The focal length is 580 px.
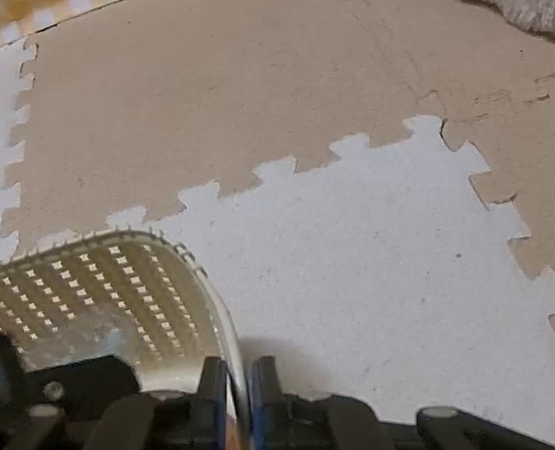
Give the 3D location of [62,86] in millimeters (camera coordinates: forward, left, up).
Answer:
(458, 181, 118)

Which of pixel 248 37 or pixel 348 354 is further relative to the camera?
pixel 248 37

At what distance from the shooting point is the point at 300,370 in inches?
10.57

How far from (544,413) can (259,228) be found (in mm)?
181

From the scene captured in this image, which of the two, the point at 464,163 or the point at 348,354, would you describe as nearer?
the point at 348,354

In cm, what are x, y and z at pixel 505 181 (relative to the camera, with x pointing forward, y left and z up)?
(31.2, -13.0, 2.4)

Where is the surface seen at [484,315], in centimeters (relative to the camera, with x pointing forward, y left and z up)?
(26.7, -10.1, -4.4)

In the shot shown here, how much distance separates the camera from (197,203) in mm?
346

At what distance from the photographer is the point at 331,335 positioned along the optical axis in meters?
0.277

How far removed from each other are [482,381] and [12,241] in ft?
0.981

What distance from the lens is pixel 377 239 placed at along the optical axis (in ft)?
1.002

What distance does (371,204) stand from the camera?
0.320 meters

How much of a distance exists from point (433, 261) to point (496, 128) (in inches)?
4.15

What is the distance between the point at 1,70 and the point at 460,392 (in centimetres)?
48.9

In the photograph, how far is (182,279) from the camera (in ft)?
0.655

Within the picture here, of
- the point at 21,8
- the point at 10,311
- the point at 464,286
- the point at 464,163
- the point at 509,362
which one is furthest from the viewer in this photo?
the point at 21,8

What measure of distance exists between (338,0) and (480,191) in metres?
0.227

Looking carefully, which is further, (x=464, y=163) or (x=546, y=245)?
(x=464, y=163)

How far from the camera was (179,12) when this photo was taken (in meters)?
0.491

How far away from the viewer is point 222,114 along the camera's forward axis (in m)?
0.391

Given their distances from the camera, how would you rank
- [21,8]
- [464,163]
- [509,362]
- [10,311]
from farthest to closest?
[21,8] > [464,163] > [509,362] > [10,311]

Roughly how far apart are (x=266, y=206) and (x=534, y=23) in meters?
0.237

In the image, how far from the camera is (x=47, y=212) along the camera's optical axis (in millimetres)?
368
